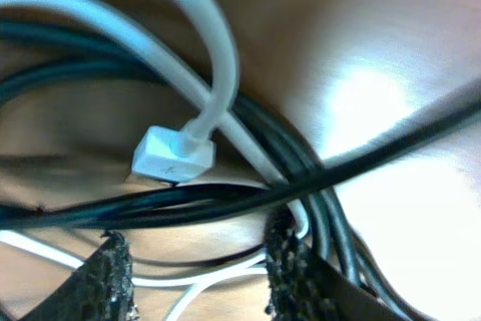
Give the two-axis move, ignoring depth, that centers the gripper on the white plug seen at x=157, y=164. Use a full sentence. In the plane perpendicular to the gripper's axis, the tool must move to align with the white plug seen at x=157, y=164 by 0.8cm left and 3.4cm up.
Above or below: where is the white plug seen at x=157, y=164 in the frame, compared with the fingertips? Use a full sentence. In the frame, the white plug seen at x=157, y=164 is above the fingertips.
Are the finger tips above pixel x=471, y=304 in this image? Yes.
